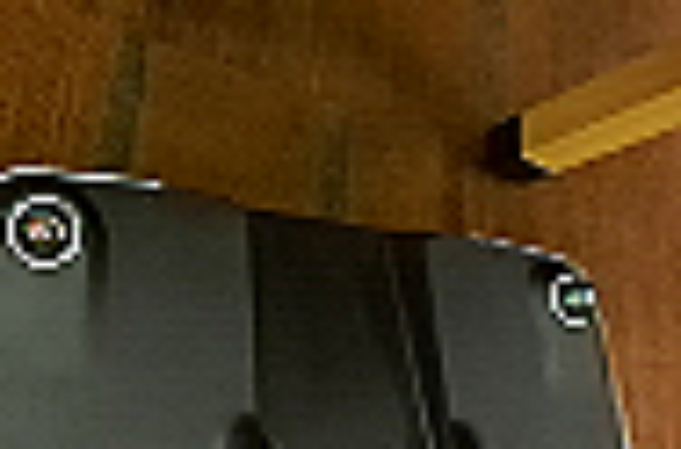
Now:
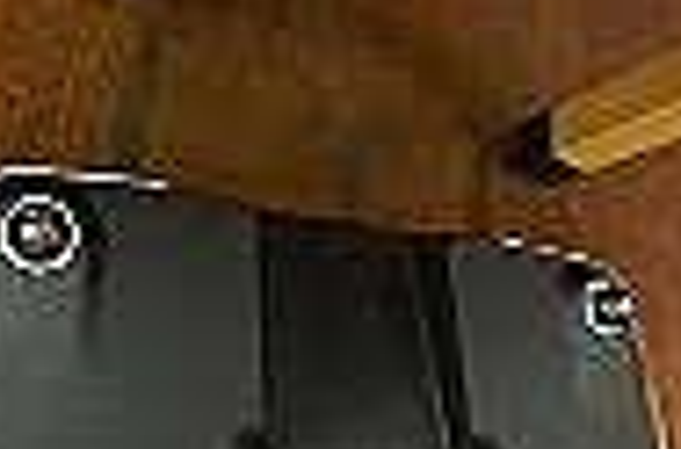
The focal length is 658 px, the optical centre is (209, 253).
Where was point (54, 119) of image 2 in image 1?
[46, 121]
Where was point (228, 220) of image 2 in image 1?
[222, 219]
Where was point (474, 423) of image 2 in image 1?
[452, 410]
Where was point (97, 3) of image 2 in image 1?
[86, 10]
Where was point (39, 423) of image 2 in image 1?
[48, 412]
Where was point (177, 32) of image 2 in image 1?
[163, 38]
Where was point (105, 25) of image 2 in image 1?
[94, 31]
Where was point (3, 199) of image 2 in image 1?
[10, 198]
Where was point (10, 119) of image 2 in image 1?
[3, 120]
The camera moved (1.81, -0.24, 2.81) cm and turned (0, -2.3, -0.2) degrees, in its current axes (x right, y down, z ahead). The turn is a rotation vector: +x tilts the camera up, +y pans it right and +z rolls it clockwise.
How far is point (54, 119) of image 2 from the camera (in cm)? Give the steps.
Match in image 1: (46, 121)
Lens distortion: small
Without the rotation = (46, 121) rotated by (0, 2.3, 0.2) degrees = (74, 122)
Parallax in x = 74 − 54 = 20 px
Pixels from centre = 74 − 209 = -135 px
Depth = (focal length × move right − pixels from centre × move ahead) ÷ parallax = (658 × 1.81 − (-135) × 2.81) ÷ 20 = (1190.98 − (-379.35)) ÷ 20 = 1570.33 ÷ 20 = 78.5 cm
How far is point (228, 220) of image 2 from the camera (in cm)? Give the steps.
Match in image 1: (222, 219)
Lens distortion: small
Without the rotation = (222, 219) rotated by (0, 2.3, 0.2) degrees = (249, 219)
Parallax in x = 249 − 228 = 21 px
Pixels from centre = 249 − 209 = 40 px
Depth = (focal length × move right − pixels from centre × move ahead) ÷ parallax = (658 × 1.81 − 40 × 2.81) ÷ 21 = (1190.98 − 112.4) ÷ 21 = 1078.58 ÷ 21 = 51.4 cm
